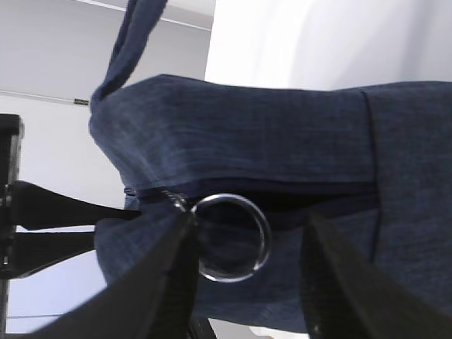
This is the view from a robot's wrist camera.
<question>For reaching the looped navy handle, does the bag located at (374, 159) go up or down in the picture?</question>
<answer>Up.</answer>
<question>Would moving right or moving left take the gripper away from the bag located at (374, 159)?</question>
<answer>Left.</answer>
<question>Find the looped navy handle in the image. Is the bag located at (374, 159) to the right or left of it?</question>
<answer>Right.</answer>
